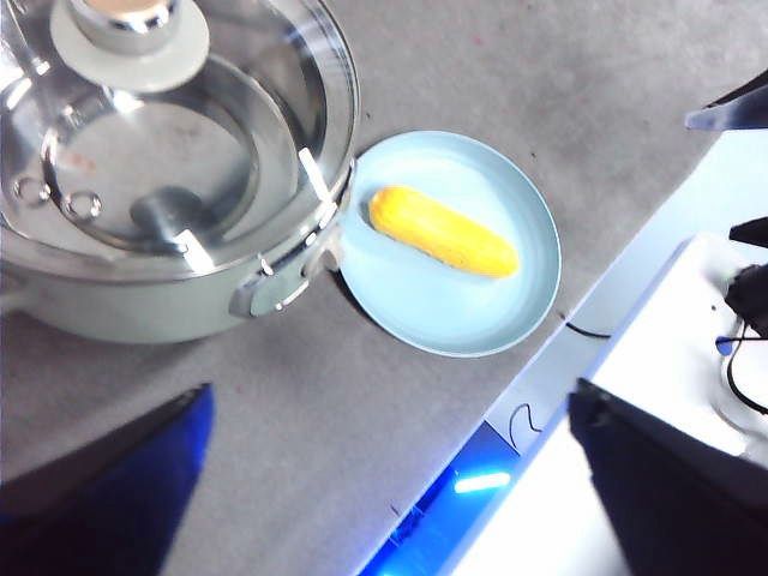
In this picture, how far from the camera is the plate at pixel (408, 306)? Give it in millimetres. It's 432 millimetres away.
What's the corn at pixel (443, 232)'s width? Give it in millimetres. My estimate is 42 millimetres.
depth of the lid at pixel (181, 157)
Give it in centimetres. 38.1 centimetres or so.
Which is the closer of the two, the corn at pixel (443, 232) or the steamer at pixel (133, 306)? Going with the steamer.
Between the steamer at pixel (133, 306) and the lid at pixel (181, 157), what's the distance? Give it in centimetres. Close to 14.3 centimetres.
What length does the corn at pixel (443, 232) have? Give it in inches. That's around 5.3 inches.
